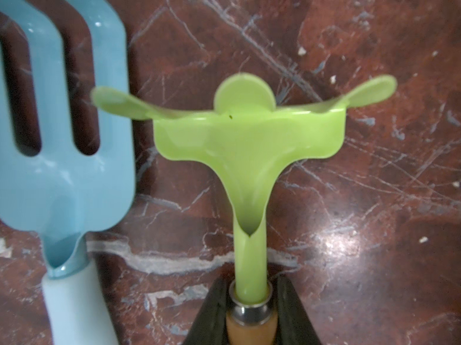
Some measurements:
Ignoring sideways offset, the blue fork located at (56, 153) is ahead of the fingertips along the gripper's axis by 15 millimetres.
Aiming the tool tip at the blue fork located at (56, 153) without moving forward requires 81 millimetres left and 59 millimetres up.
